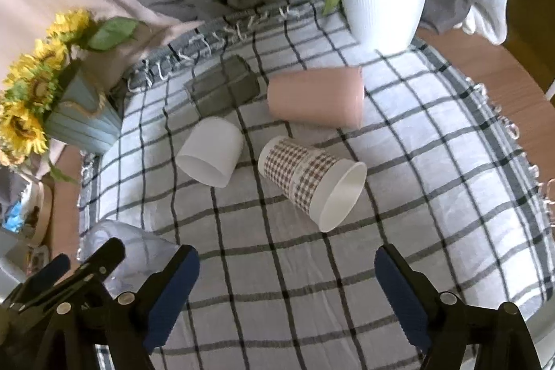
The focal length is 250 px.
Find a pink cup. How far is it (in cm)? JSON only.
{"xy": [317, 96], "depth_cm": 25.1}
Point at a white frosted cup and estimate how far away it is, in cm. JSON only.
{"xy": [210, 152], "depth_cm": 24.9}
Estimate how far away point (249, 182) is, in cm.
29.0
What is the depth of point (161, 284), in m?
0.078
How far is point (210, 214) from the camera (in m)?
0.286
